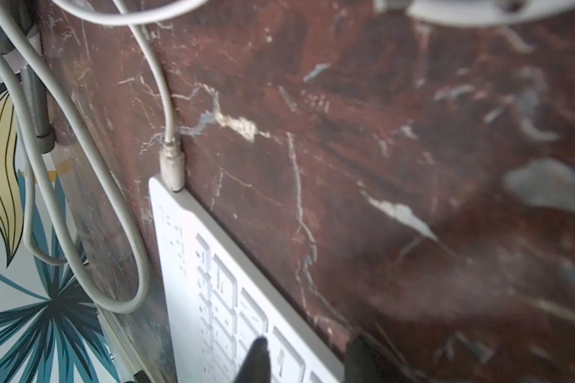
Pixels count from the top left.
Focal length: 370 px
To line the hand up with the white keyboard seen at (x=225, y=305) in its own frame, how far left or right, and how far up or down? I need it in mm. In the gripper's own frame, pointing the fingers straight at the white keyboard seen at (x=225, y=305) calls for a shift of 31 mm to the left and 25 mm down.
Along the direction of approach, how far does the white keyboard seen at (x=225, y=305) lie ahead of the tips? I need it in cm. 3.7 cm in the pointing direction.
